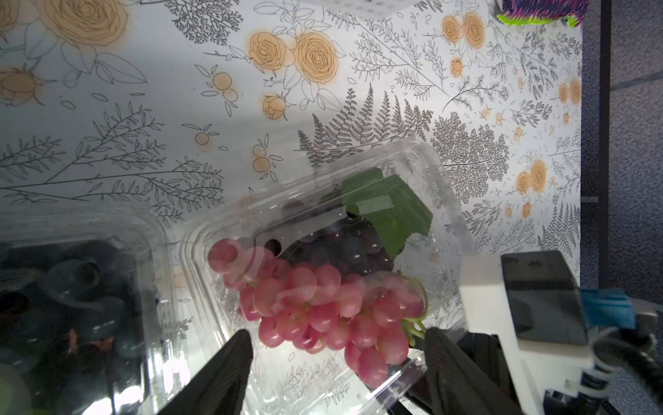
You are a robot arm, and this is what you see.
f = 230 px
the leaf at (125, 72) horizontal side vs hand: left
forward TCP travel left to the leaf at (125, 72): 0.105 m
